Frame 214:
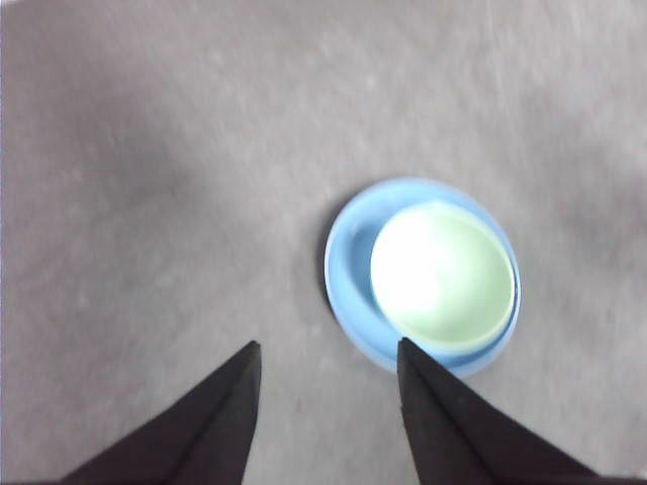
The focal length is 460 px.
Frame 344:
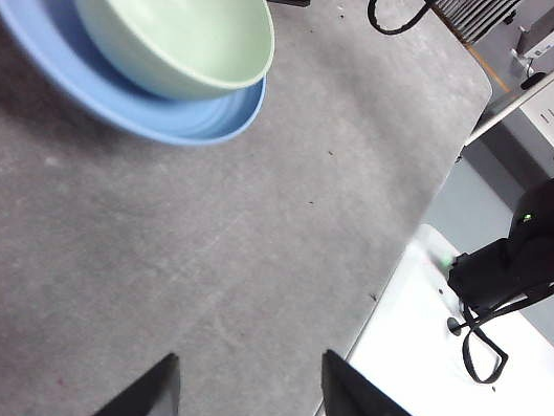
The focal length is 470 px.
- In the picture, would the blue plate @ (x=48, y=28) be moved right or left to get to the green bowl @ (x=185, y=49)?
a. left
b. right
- b.
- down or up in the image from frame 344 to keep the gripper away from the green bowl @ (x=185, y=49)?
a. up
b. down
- b.
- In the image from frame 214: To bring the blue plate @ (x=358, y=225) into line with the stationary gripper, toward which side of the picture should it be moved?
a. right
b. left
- b.
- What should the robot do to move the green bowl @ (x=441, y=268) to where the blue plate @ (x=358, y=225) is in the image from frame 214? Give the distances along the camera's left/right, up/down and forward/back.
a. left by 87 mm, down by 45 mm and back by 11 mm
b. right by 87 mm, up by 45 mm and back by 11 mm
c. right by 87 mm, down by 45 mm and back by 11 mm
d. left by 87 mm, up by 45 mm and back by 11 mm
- d.
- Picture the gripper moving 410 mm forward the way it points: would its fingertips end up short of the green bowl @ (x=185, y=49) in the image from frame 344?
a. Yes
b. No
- b.
